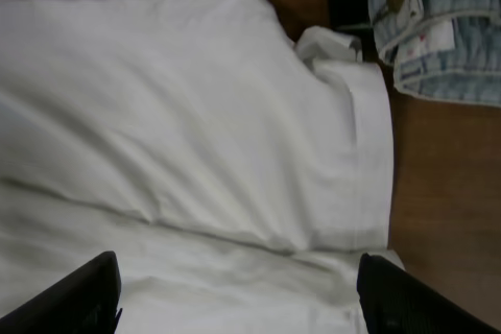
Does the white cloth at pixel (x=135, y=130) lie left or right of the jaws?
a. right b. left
b

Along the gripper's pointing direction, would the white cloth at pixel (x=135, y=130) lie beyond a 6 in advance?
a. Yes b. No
a

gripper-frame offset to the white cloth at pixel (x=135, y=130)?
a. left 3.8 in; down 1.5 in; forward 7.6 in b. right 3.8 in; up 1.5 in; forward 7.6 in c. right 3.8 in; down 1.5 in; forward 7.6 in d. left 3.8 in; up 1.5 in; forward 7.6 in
a

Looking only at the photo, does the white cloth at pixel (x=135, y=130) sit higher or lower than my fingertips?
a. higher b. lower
a

